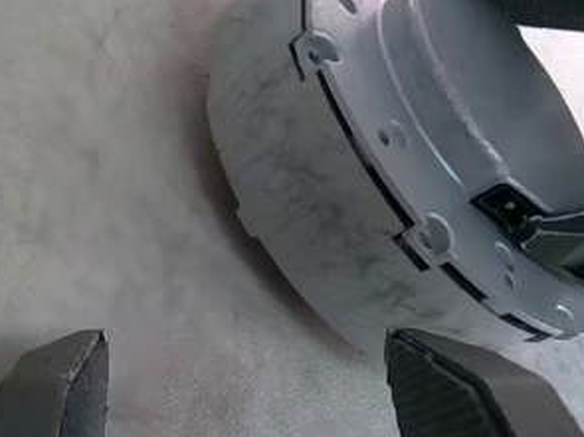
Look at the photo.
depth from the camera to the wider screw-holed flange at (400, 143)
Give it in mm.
I'd say 133 mm.
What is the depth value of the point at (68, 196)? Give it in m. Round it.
It's roughly 0.12 m from the lens.
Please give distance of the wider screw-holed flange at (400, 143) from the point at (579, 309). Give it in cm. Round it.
I'd say 5 cm.
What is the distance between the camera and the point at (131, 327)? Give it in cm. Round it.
It's roughly 12 cm from the lens.
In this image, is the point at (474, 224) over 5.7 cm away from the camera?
Yes.
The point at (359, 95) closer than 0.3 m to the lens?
Yes.
